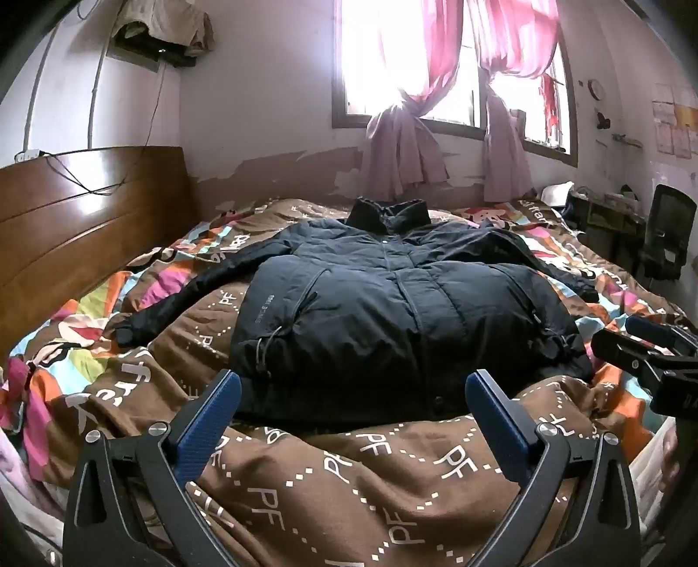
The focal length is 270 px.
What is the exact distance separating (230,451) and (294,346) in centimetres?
11.6

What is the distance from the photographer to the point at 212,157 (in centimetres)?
122.4

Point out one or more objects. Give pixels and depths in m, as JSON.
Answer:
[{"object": "patterned quilt", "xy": [332, 476], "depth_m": 0.159}]

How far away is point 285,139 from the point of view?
4.029 ft

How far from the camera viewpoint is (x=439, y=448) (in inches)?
6.92

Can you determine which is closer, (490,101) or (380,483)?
(380,483)

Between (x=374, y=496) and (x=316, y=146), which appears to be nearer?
(x=374, y=496)

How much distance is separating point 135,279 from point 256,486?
2.223 feet

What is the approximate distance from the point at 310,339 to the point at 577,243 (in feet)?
4.341

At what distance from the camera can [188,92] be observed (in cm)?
100.9

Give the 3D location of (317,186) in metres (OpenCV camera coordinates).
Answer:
(-0.172, -0.577, 1.356)

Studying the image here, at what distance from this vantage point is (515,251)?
0.488 metres

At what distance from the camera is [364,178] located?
1285mm

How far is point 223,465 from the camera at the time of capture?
6.25 inches

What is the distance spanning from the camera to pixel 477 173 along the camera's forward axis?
1.313m

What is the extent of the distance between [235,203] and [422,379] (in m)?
1.458

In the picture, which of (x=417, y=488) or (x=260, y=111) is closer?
(x=417, y=488)

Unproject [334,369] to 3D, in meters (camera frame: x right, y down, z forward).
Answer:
(-0.014, 0.070, 0.243)
